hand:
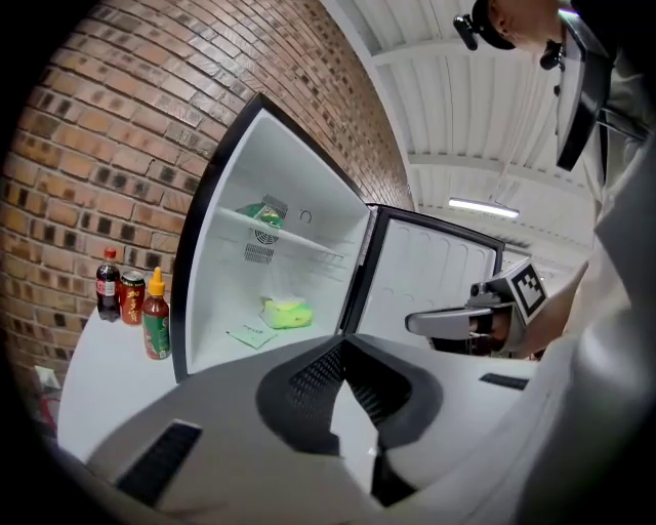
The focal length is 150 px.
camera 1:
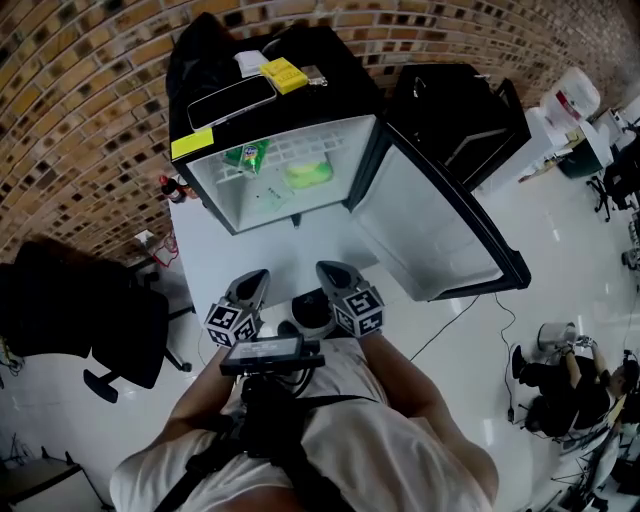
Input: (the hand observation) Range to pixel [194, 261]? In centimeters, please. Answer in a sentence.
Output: From the look of it, pixel [194, 261] is 15.4 cm from the camera.
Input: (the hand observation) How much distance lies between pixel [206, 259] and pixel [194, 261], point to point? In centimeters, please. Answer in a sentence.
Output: In the real scene, pixel [206, 259] and pixel [194, 261] are separated by 21.3 cm, point to point.
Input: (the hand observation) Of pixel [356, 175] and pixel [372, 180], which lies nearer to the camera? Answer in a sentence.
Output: Of pixel [356, 175] and pixel [372, 180], the one in front from the camera's view is pixel [356, 175].
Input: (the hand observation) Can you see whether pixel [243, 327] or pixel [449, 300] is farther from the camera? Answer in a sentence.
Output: Of pixel [243, 327] and pixel [449, 300], the one with the larger depth is pixel [449, 300].
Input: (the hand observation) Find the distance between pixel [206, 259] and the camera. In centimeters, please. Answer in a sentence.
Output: The distance from the camera to pixel [206, 259] comes out to 31.4 cm.
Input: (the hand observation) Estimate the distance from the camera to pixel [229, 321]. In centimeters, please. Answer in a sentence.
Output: The distance between the lens and pixel [229, 321] is 31.4 cm.
